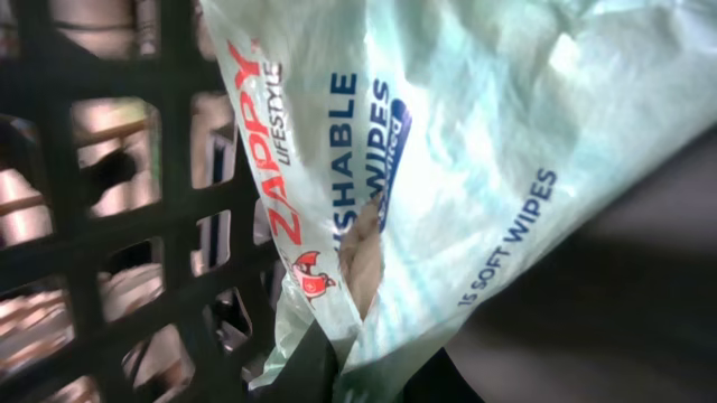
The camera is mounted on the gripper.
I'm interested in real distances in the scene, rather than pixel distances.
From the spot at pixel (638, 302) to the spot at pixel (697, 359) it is 0.021m.
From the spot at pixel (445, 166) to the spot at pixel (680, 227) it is 0.069m.
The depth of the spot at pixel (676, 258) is 0.096m.
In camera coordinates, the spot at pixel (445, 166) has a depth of 0.077m.
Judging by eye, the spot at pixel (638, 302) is 0.104m from the camera.
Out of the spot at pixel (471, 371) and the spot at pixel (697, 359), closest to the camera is the spot at pixel (697, 359).
